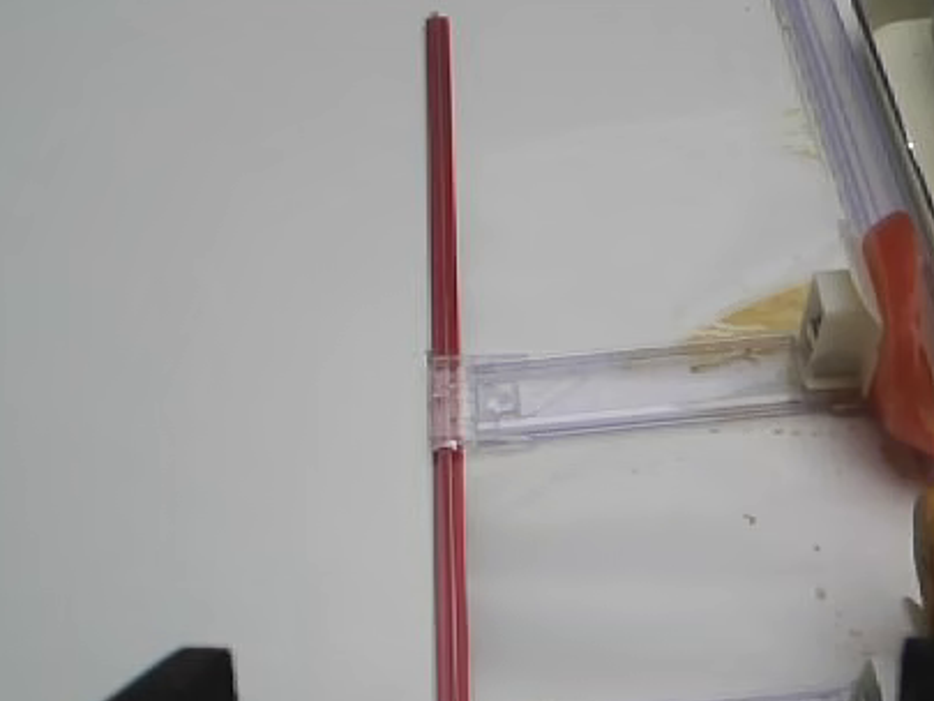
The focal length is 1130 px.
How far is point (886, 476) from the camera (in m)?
0.380
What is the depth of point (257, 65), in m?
0.521
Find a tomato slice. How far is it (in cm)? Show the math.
Position in the image: (905, 400)
Opposite edges: (877, 225), (914, 448)
Apparent size = √((914 − 877)² + (448 − 225)²) = 226 px
Real size ≈ 7.4 cm
Depth = focal length × real size ÷ apparent size = 1130 × 7.4 ÷ 226 = 37.0 cm
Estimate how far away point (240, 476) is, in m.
0.396
